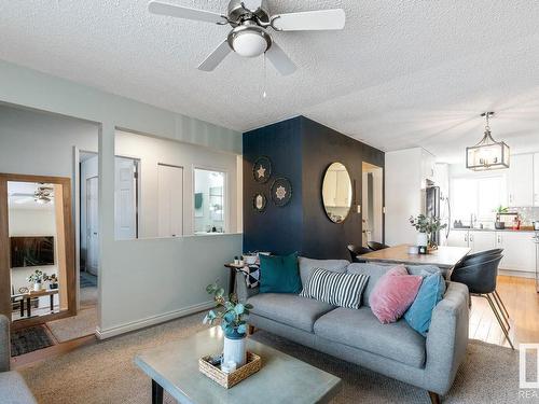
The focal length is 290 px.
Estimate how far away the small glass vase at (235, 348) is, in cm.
157.3
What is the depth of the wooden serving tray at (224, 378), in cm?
153.2
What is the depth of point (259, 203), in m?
4.16
